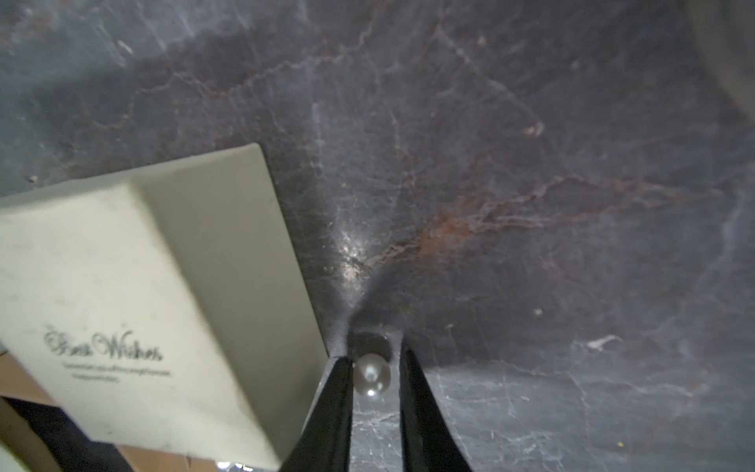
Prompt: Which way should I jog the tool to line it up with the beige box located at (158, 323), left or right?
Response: Left

